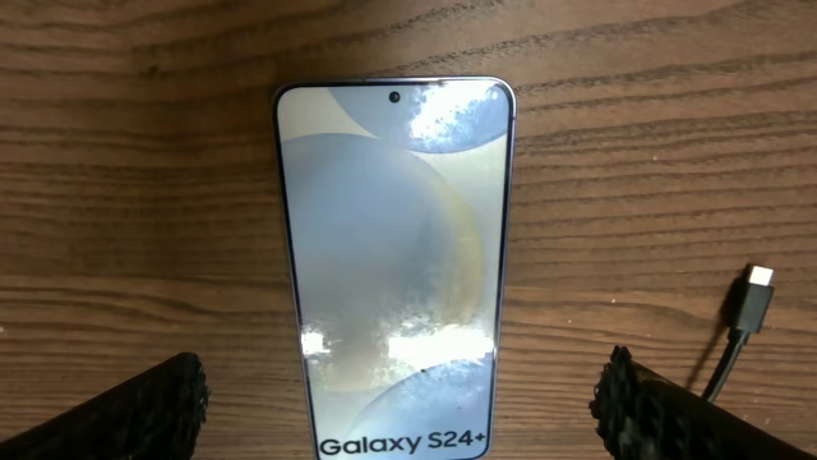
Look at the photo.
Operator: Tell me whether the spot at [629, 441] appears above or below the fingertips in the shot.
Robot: Below
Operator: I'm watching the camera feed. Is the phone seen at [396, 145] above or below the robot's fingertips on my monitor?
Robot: Above
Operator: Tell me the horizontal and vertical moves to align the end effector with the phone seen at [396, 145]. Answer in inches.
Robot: Left by 0.1 inches / up by 1.5 inches
